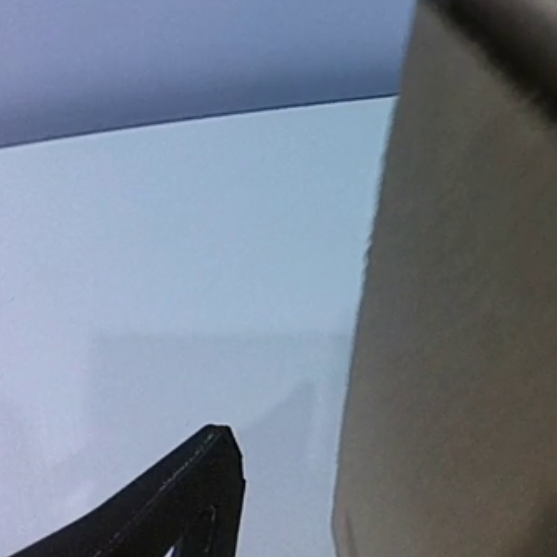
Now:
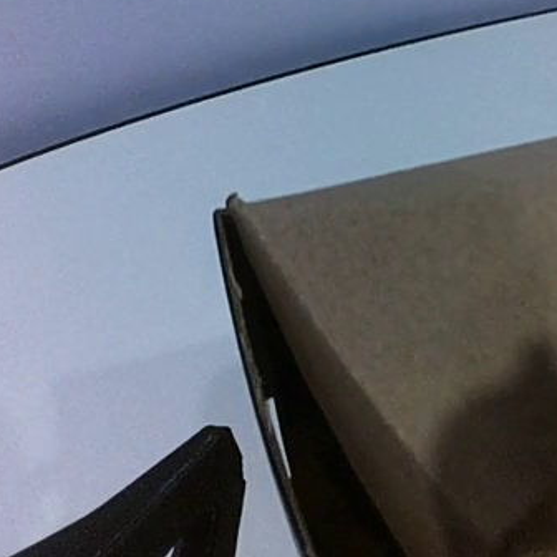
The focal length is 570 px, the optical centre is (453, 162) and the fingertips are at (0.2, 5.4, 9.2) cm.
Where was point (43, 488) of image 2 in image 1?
[60, 488]
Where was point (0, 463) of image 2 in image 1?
[11, 463]
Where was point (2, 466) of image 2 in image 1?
[12, 467]
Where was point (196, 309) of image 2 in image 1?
[260, 300]
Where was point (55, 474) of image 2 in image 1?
[76, 471]
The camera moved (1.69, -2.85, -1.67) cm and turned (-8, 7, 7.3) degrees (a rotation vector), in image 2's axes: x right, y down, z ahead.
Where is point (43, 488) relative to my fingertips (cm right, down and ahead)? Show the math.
In image 1: (60, 488)
Lens distortion: too large to triangulate
Depth ≈ 17.6 cm
Right of the camera ≈ -18.0 cm
Down from the camera ≈ 14.3 cm
From the fingertips = (right, down, depth) - fingertips = (-18.0, 14.3, 17.6) - (0.2, 5.4, 9.2) = (-18.2, 8.9, 8.4) cm
Would closing now pinch that exact spot? no
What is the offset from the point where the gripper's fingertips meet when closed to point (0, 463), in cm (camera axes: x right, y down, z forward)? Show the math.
In image 1: (11, 463)
Lens distortion: too large to triangulate
Depth ≈ 17.8 cm
Right of the camera ≈ -20.9 cm
Down from the camera ≈ 13.8 cm
From the fingertips = (right, down, depth) - fingertips = (-20.9, 13.8, 17.8) - (0.2, 5.4, 9.2) = (-21.1, 8.4, 8.6) cm
Would closing now pinch that exact spot? no
